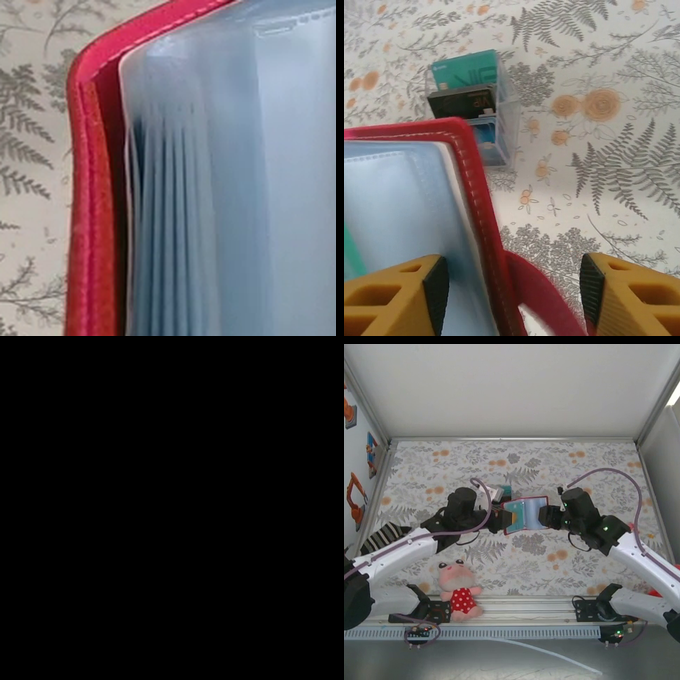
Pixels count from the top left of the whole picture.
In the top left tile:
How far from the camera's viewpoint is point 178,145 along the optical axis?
7.9 centimetres

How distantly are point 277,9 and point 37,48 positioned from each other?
1.041ft

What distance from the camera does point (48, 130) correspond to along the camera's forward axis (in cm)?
37.7

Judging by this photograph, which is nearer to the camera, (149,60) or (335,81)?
(149,60)

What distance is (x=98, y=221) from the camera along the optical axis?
70mm

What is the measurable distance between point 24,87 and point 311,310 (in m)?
0.284

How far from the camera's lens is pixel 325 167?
0.127 m

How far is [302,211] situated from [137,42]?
0.051 metres

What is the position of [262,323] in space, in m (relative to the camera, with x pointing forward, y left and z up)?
(0.118, -0.017, -0.028)

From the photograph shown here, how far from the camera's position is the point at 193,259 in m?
0.072

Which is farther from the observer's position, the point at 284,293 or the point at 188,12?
the point at 284,293

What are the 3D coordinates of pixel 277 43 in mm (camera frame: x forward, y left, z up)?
(104, -17, 20)

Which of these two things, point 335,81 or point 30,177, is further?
point 30,177

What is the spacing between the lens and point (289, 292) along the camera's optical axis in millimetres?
123

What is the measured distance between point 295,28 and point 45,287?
247 mm

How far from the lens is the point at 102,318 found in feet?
0.207

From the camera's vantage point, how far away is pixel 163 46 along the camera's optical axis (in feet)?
0.283
